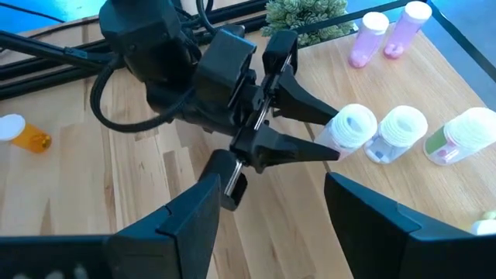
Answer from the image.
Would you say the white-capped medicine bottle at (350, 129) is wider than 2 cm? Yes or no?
yes

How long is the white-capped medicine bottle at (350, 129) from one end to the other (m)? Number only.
0.046

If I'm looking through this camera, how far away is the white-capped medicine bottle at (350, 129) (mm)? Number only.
211

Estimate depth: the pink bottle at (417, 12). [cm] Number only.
26.3

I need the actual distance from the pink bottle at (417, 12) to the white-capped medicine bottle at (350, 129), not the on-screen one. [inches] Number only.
6.5

